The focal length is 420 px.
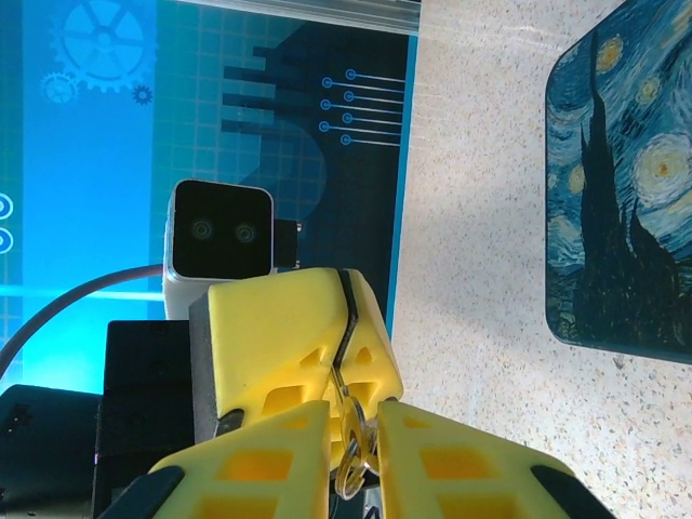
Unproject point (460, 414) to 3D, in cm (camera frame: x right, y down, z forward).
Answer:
(11.5, 15.4, 43.1)

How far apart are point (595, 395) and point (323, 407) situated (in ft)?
0.77

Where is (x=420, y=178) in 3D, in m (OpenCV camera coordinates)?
(0.104, -0.122, 0.607)

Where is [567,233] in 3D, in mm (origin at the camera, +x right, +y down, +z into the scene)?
(93, -13, 179)

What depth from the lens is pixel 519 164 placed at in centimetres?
35.4

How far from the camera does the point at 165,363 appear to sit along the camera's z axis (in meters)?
0.15

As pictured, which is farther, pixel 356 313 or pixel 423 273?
pixel 423 273

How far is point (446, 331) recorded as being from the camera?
1.582 feet

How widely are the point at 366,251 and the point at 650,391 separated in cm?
56.5

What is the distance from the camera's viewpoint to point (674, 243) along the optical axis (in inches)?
5.12

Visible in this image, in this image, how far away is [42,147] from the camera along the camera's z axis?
0.66 metres

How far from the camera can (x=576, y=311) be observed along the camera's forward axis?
0.559 ft

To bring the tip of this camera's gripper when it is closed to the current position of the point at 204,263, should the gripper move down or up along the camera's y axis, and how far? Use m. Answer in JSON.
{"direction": "up", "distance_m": 0.035}

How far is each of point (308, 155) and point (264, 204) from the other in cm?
56.2

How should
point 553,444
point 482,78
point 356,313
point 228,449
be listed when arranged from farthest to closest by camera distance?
1. point 482,78
2. point 553,444
3. point 356,313
4. point 228,449

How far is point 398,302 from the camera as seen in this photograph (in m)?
0.67

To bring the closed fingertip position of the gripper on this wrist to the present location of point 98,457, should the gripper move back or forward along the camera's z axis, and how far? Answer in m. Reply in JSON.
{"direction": "forward", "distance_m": 0.037}

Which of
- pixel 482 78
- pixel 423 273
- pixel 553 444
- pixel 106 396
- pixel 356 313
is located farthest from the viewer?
pixel 423 273

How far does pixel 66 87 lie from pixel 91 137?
8.3cm

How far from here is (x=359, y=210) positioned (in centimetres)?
75.2

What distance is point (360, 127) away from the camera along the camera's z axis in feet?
2.41

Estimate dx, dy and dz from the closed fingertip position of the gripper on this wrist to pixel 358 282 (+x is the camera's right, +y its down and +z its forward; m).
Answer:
(0.001, -0.030, 0.006)

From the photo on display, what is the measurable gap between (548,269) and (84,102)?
0.74 metres

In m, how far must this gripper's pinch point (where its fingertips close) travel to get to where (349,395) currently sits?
0.01

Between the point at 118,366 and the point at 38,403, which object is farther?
the point at 38,403

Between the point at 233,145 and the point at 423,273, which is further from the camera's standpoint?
the point at 233,145

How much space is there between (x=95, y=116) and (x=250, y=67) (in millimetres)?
257
